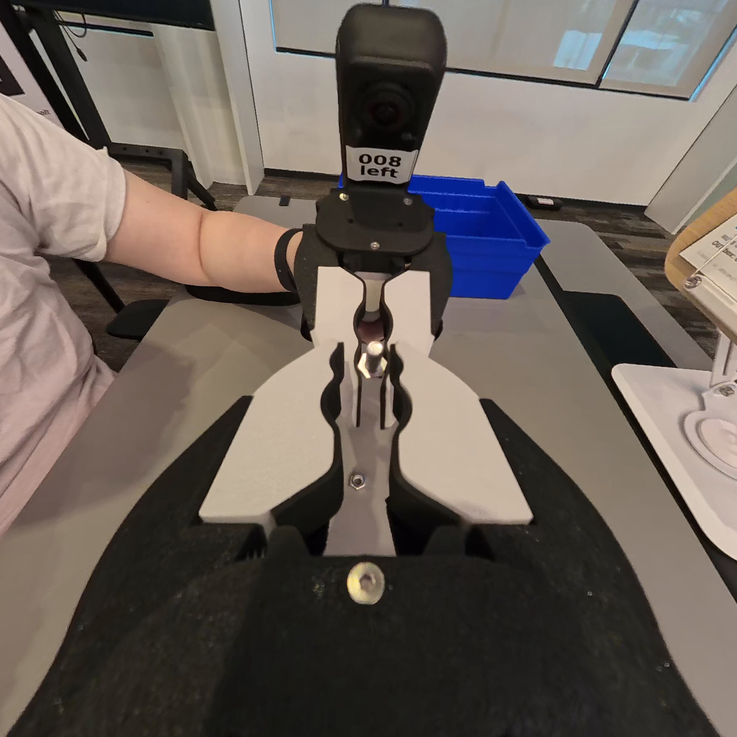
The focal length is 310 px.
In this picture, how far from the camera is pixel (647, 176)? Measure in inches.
It's 101.5 inches away.

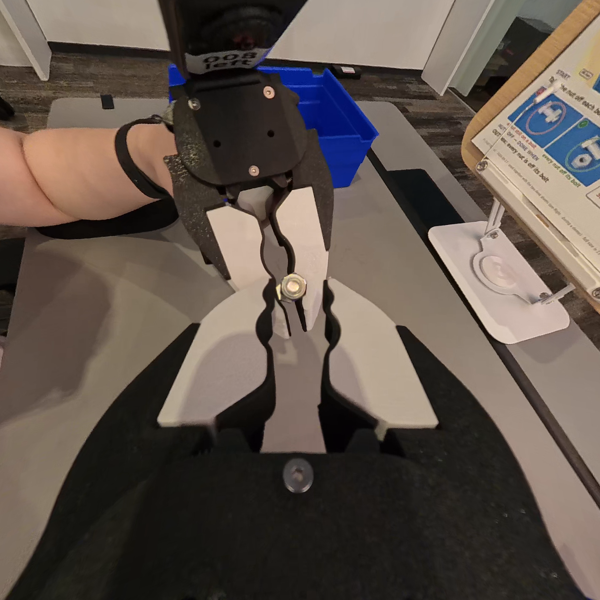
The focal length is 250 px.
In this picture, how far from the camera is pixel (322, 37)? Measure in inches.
It's 88.4 inches away.

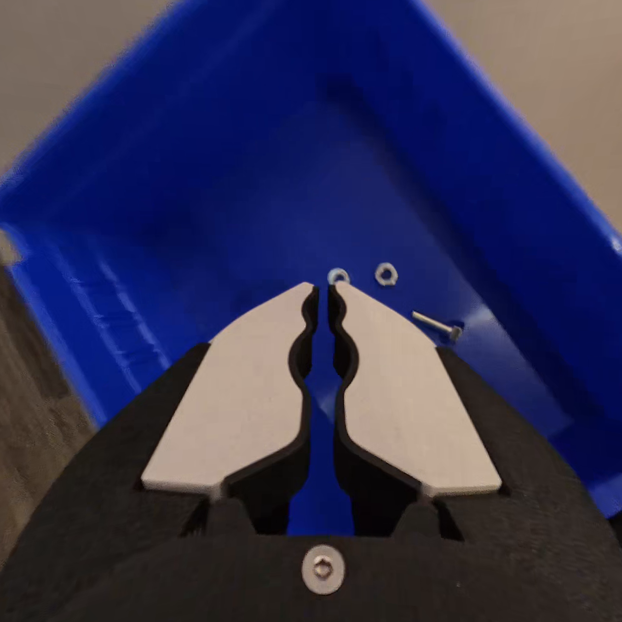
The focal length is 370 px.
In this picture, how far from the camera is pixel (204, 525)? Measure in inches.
It's 2.4 inches away.

